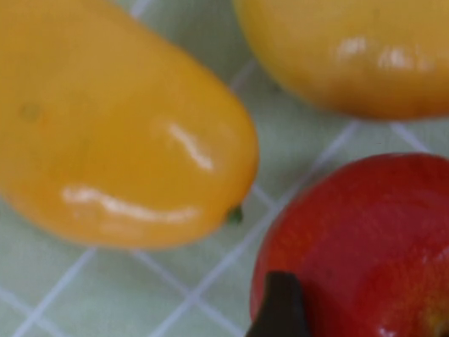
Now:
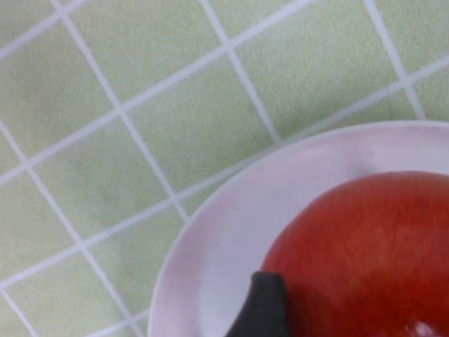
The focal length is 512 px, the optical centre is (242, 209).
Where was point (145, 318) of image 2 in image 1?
out of view
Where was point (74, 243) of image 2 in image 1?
out of view
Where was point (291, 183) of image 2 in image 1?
out of view
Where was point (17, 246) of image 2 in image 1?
out of view
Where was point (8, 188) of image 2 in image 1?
out of view
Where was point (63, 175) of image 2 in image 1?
out of view
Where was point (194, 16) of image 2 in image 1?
out of view
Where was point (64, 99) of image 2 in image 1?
out of view
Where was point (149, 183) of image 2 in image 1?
out of view
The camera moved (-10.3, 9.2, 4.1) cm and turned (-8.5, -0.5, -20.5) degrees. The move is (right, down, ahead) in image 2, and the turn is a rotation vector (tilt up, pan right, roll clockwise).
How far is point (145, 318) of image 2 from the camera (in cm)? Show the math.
In image 1: out of view, so can't triangulate
Estimated depth ≈ 22.5 cm
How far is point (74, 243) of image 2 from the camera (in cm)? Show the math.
In image 1: out of view, so can't triangulate
Estimated depth ≈ 22.0 cm
